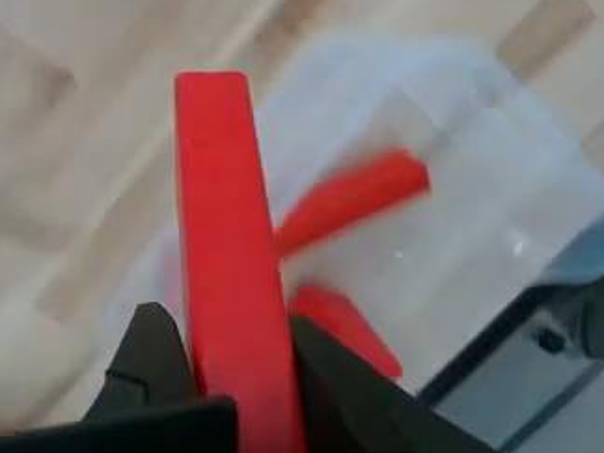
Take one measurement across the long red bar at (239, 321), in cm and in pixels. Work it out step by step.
Physical size ≈ 1.5 cm
Edges: (189, 329), (285, 315)
Apparent size = sqrt((285 - 189)^2 + (329 - 315)^2) = 97 px
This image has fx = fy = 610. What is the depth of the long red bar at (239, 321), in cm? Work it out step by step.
Distance from the camera = focal length * physical size / apparent size = 610 * 1.5 / 97 = 9.4 cm
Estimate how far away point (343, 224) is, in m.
0.273
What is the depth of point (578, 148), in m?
0.321
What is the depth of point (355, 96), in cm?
27.3
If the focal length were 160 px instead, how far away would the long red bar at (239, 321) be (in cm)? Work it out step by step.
Distance from the camera = focal length * physical size / apparent size = 160 * 1.5 / 97 = 2.5 cm
